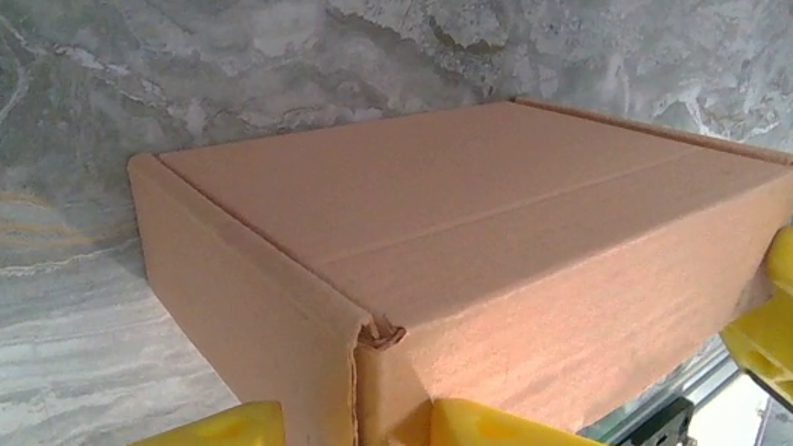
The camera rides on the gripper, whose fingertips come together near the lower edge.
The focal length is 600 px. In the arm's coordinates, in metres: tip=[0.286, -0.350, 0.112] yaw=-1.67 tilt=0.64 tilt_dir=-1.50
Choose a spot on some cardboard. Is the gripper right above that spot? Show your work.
Cardboard: at (526, 260)
Where the gripper would land: (355, 432)
Offset right in the picture ≈ 0.036 m
Offset up in the picture ≈ 0.021 m
Picture right, in the arm's axes = (cos(yaw), sin(yaw)) = (cos(-1.67), sin(-1.67)) = (-0.099, -0.995)
Picture up, in the arm's axes = (-sin(yaw), cos(yaw)) = (0.995, -0.099)
Move = offset right * picture right + offset up * picture up = 0.036 * (-0.099, -0.995) + 0.021 * (0.995, -0.099) = (0.017, -0.038) m
Goal = tip + move = (0.286, -0.350) + (0.017, -0.038) = (0.303, -0.388) m
Length of the move = sqrt(0.017^2 + (-0.038)^2) = 0.042 m
Lined up (within 0.02 m)? 0.042 >= 0.02, so no
